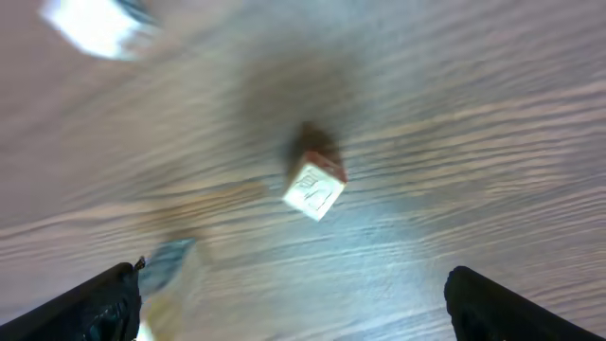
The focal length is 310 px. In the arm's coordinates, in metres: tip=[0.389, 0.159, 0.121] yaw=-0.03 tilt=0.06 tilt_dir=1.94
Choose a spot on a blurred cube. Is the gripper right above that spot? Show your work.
Blurred cube: at (315, 189)
Where the gripper would land: (305, 165)
Offset right in the picture: about 0.006 m
Offset up in the picture: about -0.016 m
Picture right, in the arm's axes = (cos(yaw), sin(yaw)) = (cos(-0.03), sin(-0.03)) = (1.000, -0.030)
Picture up, in the arm's axes = (-sin(yaw), cos(yaw)) = (0.030, 1.000)
Move = offset right * picture right + offset up * picture up = 0.006 * (1.000, -0.030) + (-0.016) * (0.030, 1.000) = (0.006, -0.016) m
Target = tip + move = (0.389, 0.159) + (0.006, -0.016) = (0.395, 0.143) m
Length of the move = sqrt(0.006^2 + (-0.016)^2) = 0.017 m
Lined up (within 0.02 m)? 0.017 < 0.02, so yes
